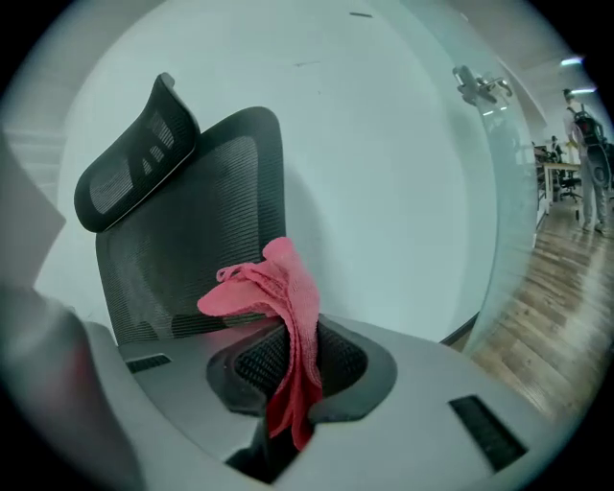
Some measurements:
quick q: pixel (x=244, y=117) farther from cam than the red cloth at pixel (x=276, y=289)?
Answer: yes
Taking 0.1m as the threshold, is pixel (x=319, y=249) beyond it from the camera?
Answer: yes
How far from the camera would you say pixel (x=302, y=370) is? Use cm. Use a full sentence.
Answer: In camera coordinates, pixel (x=302, y=370) has a depth of 8.5cm.
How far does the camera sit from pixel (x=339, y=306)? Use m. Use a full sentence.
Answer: Pixel (x=339, y=306) has a depth from the camera of 0.204m.
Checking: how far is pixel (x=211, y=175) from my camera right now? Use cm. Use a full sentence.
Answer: Pixel (x=211, y=175) has a depth from the camera of 16.8cm.
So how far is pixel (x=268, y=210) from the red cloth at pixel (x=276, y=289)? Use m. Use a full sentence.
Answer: The 3D distance between pixel (x=268, y=210) and the red cloth at pixel (x=276, y=289) comes to 0.091m.
